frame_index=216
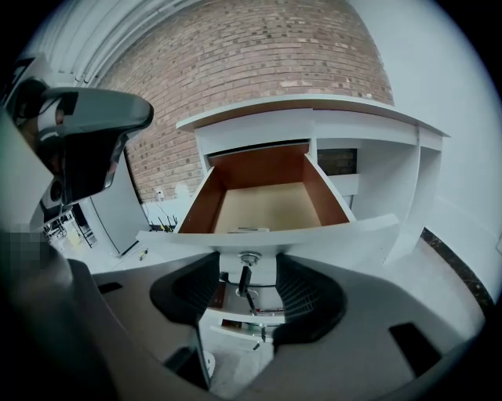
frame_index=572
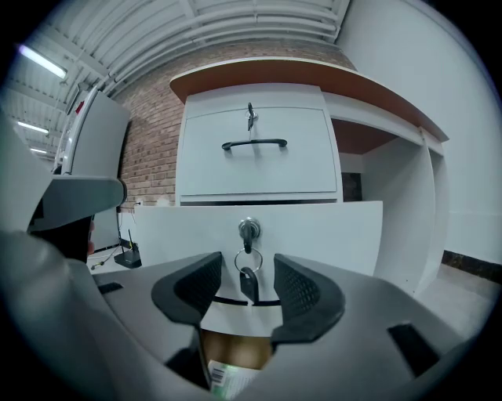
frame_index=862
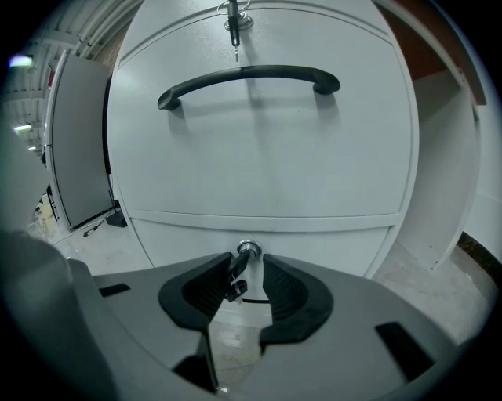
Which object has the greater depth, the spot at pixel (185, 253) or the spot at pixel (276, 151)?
The spot at pixel (185, 253)
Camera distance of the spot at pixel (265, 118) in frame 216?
26.6 centimetres
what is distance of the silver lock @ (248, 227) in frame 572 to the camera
10.8 centimetres
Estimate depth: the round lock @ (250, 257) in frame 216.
9.7 centimetres
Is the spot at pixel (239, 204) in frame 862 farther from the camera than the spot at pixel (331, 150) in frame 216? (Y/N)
N
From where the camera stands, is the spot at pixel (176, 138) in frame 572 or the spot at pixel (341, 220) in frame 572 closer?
The spot at pixel (341, 220) in frame 572
